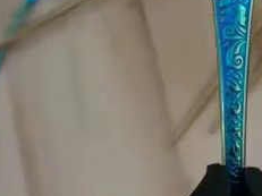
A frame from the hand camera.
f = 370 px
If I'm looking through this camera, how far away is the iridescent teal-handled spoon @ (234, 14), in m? 0.094 m
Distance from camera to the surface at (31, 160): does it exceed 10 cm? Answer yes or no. Yes
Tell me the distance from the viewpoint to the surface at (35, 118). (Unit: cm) 32.7 cm
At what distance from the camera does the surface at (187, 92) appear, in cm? 26.4 cm
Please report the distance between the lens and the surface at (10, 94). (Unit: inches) 13.5 in
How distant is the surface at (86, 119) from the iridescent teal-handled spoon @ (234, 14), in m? 0.221 m
